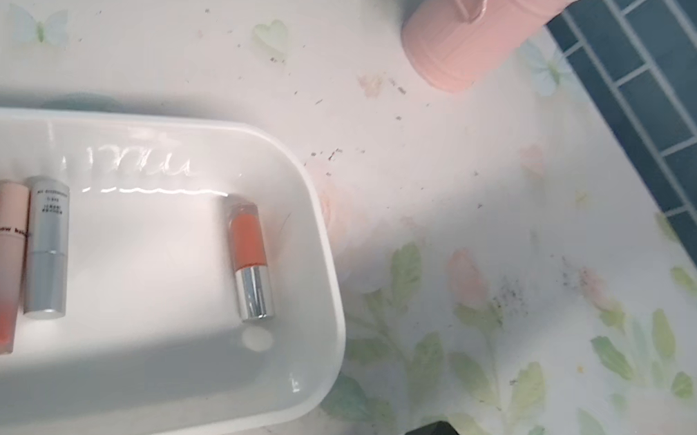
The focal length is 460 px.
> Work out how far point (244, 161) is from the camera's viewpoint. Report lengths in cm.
About 31 centimeters from the camera.
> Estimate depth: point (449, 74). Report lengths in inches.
I'd say 19 inches.
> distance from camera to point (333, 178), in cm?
Looks like 39 centimeters.
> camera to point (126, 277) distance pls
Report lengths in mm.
268 millimeters from the camera.
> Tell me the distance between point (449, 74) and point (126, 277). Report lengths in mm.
That's roughly 358 millimeters.
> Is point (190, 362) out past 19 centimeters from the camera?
yep
